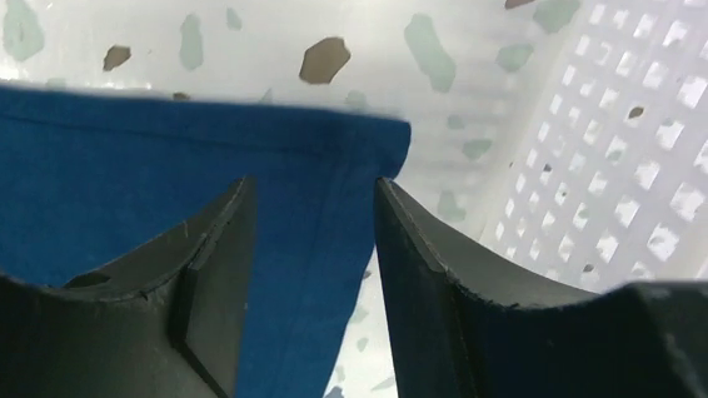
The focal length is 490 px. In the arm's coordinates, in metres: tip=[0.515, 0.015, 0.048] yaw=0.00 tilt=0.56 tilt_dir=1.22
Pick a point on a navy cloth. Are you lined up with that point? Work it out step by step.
Navy cloth: at (36, 184)
Going straight down, the gripper lands at: (294, 149)
Error right in the picture ≈ -0.089 m
Error up in the picture ≈ -0.006 m
Picture right, in the arm's axes = (cos(yaw), sin(yaw)) = (cos(0.00), sin(0.00)) = (1.000, 0.000)
Picture up, in the arm's axes = (-sin(yaw), cos(yaw)) = (0.000, 1.000)
Move = error right × picture right + error up × picture up = -0.089 × (1.000, 0.000) + (-0.006) × (0.000, 1.000) = (-0.089, -0.006) m
New position = tip + move = (0.515, 0.015) + (-0.089, -0.006) = (0.426, 0.009) m
Distance to move = √((-0.089)² + (-0.006)²) = 0.089 m
Lined up (within 0.02 m)? 0.089 ≥ 0.02, so no
